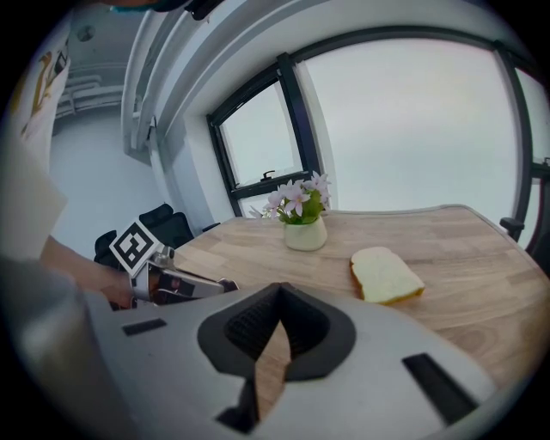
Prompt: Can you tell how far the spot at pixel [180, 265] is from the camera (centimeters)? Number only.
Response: 44.5

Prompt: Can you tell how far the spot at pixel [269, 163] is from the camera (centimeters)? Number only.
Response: 103.3

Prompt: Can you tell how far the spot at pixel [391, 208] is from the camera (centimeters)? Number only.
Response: 68.5

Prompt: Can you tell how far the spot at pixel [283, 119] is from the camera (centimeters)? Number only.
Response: 81.1

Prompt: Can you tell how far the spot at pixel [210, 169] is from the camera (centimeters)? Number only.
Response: 112.8

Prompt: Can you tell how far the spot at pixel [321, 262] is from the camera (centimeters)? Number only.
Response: 29.5

